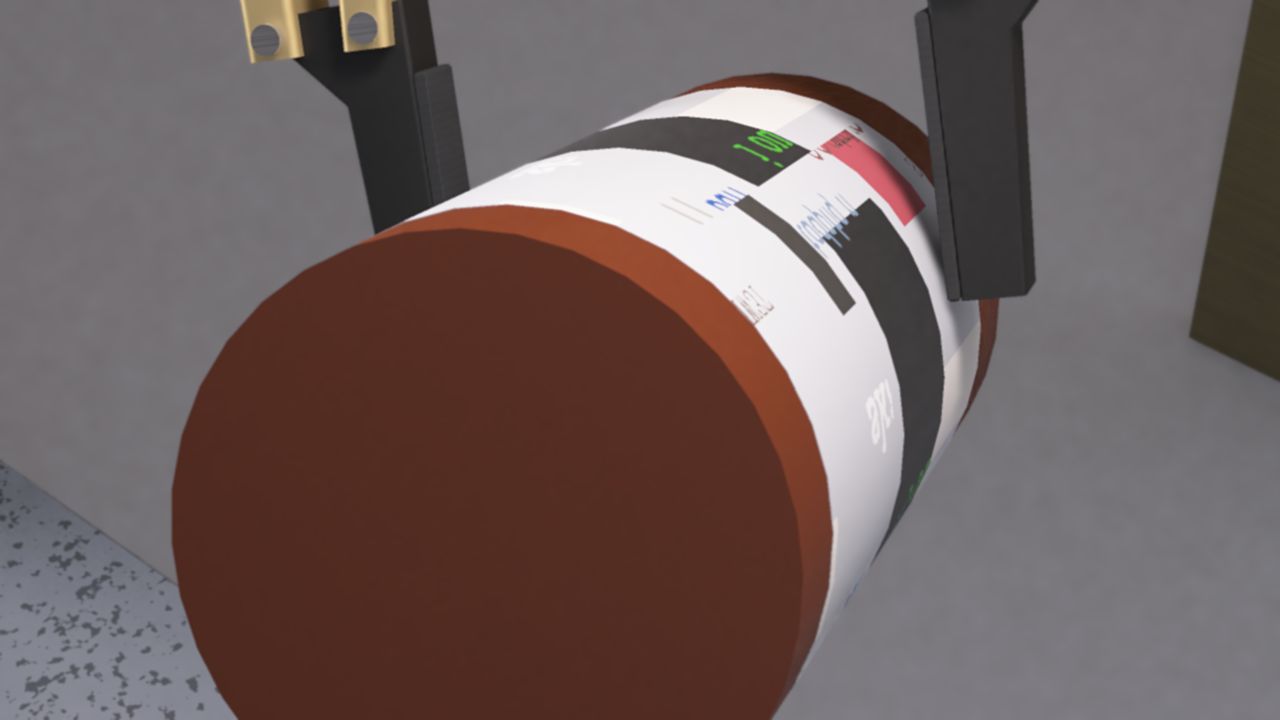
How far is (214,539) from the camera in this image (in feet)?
0.90

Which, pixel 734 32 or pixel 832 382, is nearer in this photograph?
pixel 832 382

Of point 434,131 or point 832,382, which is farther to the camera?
point 434,131

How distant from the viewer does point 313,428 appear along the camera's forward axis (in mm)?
269

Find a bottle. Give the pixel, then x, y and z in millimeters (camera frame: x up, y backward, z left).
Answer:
(584, 426), at (-7, -260, 6)

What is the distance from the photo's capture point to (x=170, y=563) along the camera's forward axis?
1.93 m

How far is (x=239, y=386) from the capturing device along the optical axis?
27.0 cm

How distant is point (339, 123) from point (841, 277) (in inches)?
82.36

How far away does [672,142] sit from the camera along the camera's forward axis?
0.32 metres

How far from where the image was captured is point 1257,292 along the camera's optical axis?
2055mm

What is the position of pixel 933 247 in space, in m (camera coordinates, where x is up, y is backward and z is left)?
(0.015, -0.351, -0.040)

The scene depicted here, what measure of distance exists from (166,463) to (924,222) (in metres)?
1.71

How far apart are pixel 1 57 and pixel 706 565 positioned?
229.1cm

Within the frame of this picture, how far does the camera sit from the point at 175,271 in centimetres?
219.5

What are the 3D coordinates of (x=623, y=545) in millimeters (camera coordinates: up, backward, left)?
(-19, -262, 2)

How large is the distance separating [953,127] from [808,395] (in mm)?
81

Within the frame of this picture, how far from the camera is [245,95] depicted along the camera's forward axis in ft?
7.87

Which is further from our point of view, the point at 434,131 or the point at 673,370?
the point at 434,131
